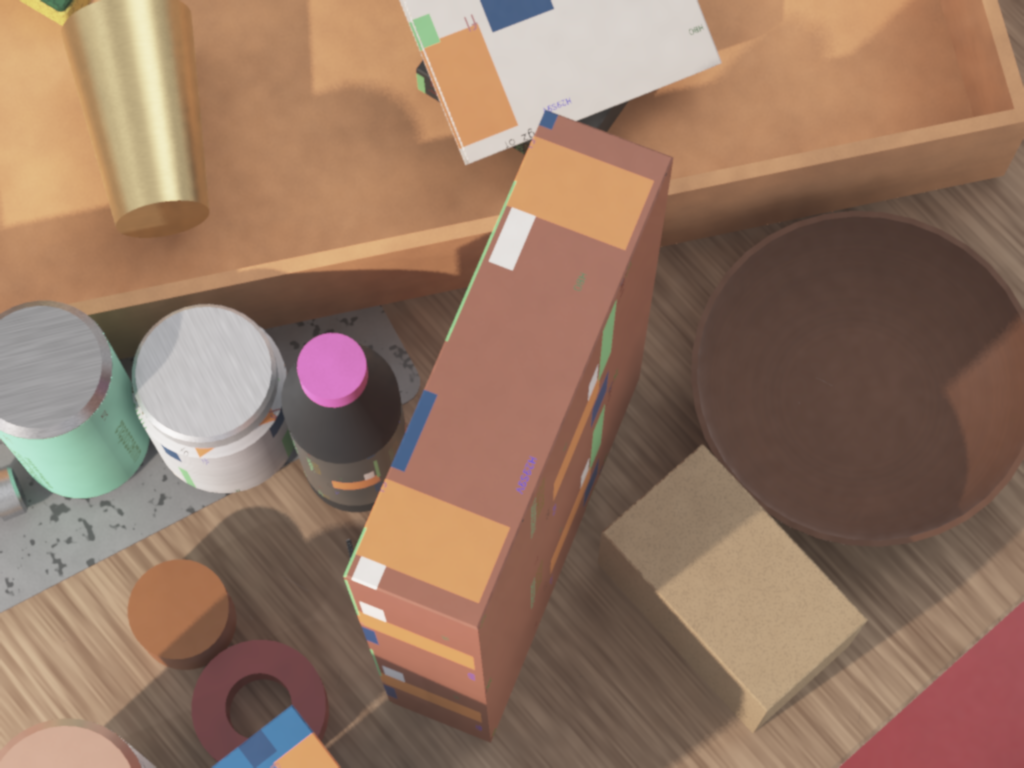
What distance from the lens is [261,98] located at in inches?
49.16

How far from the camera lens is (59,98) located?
4.100 feet

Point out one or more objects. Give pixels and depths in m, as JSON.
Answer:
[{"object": "bottle", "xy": [343, 419], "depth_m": 1.061}, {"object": "box", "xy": [728, 588], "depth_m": 1.106}]

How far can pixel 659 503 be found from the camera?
1.117 meters

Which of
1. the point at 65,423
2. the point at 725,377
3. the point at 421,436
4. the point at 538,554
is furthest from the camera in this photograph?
the point at 725,377

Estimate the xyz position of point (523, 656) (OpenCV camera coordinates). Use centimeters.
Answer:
(0.6, 13.1, 115.1)

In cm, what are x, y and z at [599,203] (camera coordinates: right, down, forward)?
(3.3, -6.9, 91.4)

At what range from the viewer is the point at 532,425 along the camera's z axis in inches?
35.03

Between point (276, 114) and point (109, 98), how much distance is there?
98 millimetres

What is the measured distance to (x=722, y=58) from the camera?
125.3cm

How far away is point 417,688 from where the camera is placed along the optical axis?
3.540 ft

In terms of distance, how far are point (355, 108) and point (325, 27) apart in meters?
0.049

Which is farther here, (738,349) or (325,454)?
(738,349)

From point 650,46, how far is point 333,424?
0.938ft

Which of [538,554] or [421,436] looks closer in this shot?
[421,436]

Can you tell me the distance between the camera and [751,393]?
1.198 m

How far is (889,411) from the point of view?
119.9 centimetres

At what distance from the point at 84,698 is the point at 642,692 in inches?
10.71
